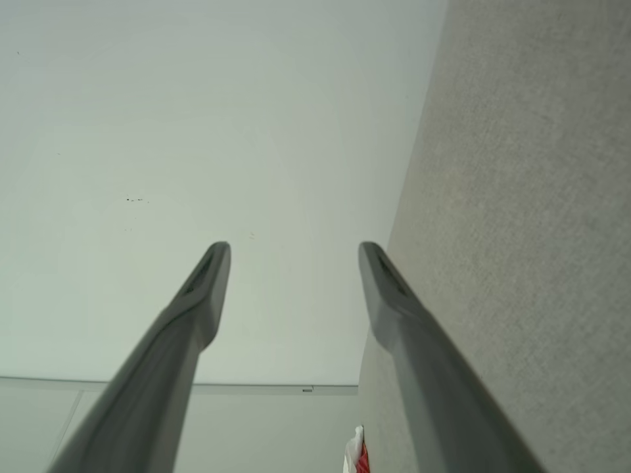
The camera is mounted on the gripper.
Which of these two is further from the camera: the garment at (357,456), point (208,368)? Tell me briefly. Point (208,368).
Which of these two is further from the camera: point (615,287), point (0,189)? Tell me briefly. Point (0,189).
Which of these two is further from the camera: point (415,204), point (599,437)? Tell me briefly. Point (415,204).
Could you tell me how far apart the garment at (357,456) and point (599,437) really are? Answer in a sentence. It's about 0.57 m.
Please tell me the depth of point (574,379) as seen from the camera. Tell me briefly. Looks like 0.17 m.
